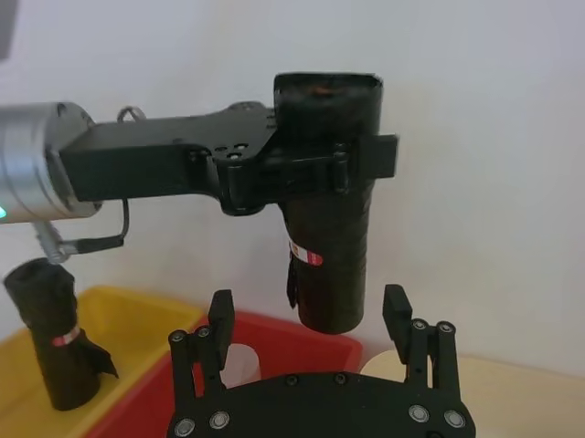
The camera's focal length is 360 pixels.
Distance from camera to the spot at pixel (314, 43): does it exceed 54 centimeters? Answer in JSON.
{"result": false}

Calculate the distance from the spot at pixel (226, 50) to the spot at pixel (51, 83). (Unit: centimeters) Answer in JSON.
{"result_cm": 24.1}

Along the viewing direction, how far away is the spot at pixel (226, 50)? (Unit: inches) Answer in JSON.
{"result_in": 12.7}

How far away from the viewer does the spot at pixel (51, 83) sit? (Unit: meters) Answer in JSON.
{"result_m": 0.416}

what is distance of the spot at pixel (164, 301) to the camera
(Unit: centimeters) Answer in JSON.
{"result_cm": 44.0}

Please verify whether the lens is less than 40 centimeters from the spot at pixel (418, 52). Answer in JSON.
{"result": true}

